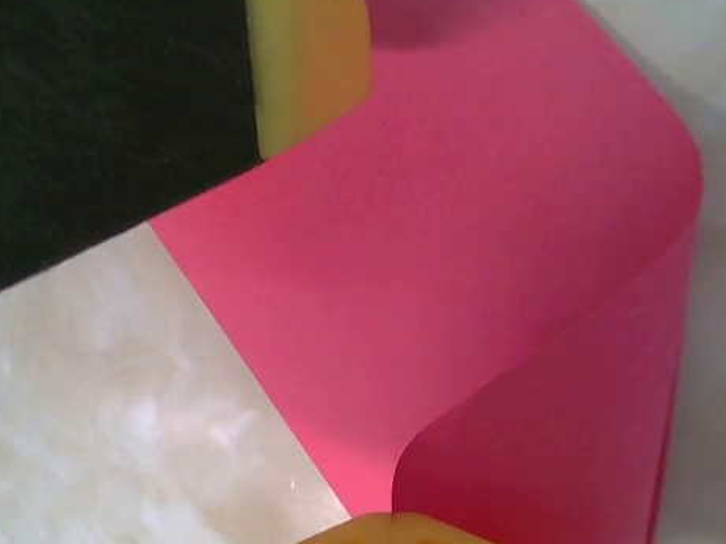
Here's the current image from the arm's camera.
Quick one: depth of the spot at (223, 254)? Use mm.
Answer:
140 mm
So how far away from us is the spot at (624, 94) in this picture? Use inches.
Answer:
3.9 in
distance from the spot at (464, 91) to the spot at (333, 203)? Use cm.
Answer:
3.3 cm
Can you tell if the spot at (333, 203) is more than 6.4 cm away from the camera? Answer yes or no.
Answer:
yes
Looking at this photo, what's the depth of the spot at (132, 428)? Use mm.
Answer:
159 mm
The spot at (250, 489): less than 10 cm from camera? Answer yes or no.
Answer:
no
